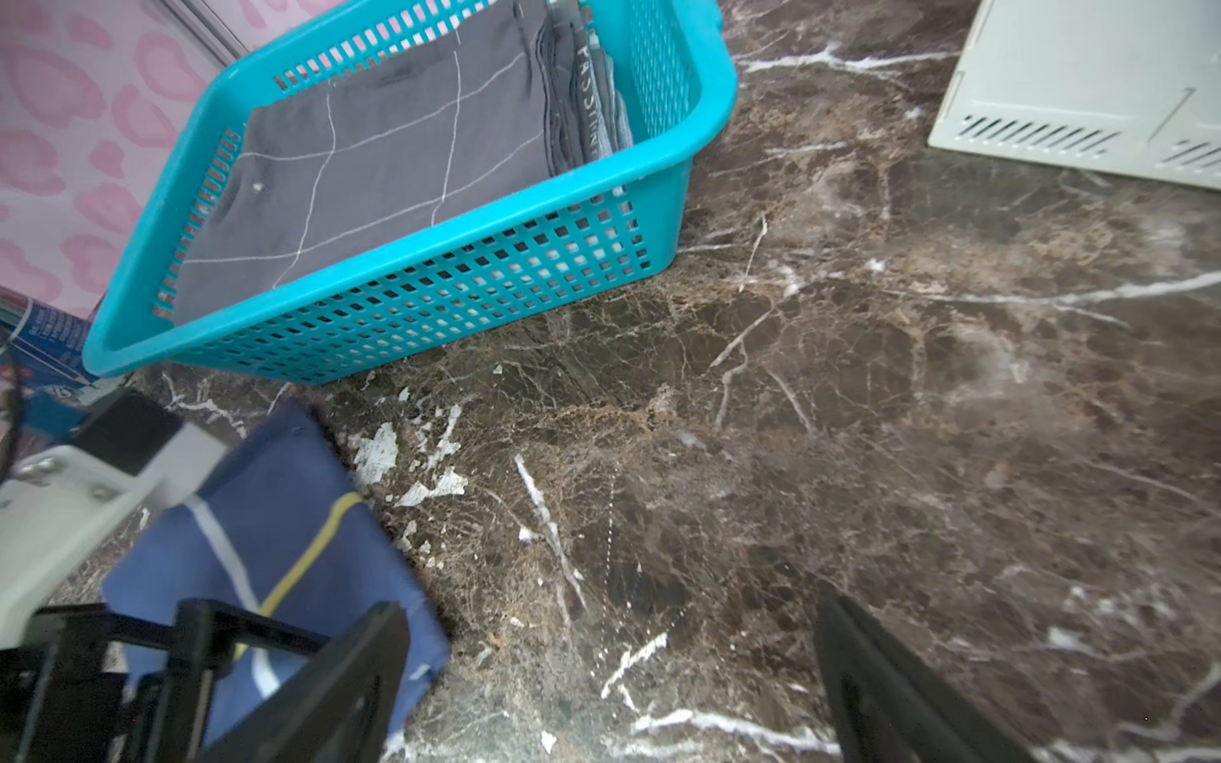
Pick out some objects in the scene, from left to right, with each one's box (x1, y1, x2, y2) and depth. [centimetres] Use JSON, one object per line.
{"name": "turquoise plastic basket", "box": [83, 0, 737, 384], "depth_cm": 20.3}
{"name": "gray folded cloth", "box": [172, 0, 581, 326], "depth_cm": 27.9}
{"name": "gray folded cloth", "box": [539, 25, 586, 174], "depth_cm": 27.2}
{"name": "gray folded cloth", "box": [588, 30, 634, 153], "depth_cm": 28.9}

